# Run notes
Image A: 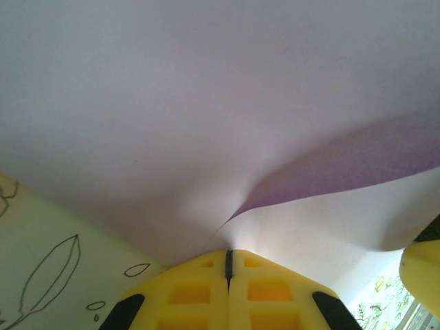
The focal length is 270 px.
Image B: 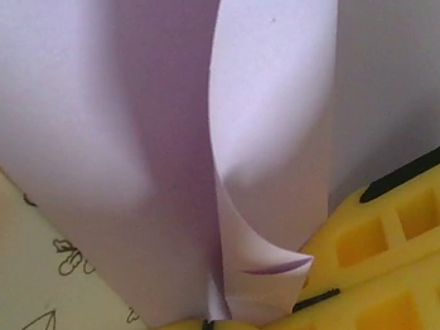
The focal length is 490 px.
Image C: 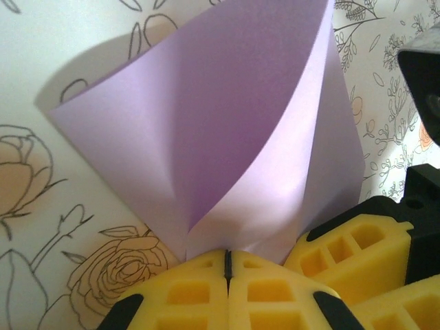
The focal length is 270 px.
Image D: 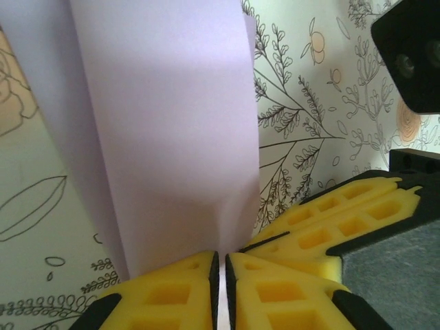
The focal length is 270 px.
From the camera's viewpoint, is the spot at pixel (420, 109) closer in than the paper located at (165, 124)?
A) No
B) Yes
A
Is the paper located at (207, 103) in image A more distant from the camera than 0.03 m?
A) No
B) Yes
B
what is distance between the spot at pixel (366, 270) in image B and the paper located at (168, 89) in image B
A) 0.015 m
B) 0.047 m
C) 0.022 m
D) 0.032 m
B
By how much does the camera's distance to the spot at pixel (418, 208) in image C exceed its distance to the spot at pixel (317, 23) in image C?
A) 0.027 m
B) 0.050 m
A
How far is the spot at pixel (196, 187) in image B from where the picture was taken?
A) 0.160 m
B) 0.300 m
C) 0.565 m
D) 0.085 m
D
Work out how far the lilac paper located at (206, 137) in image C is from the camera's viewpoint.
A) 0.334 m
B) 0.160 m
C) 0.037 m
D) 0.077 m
D
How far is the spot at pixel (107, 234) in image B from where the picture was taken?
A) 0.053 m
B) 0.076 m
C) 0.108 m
B
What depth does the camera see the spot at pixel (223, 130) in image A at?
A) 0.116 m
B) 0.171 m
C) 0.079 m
C
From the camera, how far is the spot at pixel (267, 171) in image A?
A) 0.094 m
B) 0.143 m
A
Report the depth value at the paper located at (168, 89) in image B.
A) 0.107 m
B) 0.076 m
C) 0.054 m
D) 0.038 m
B
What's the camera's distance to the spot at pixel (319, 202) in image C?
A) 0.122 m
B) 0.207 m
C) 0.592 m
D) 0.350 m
A
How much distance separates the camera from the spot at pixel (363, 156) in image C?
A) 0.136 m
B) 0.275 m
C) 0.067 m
A
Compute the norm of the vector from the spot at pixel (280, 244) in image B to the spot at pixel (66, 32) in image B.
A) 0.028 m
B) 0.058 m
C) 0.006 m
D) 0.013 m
B
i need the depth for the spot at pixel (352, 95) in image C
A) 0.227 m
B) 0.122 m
B
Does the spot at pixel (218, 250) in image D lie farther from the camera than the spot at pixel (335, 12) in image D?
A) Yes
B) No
B
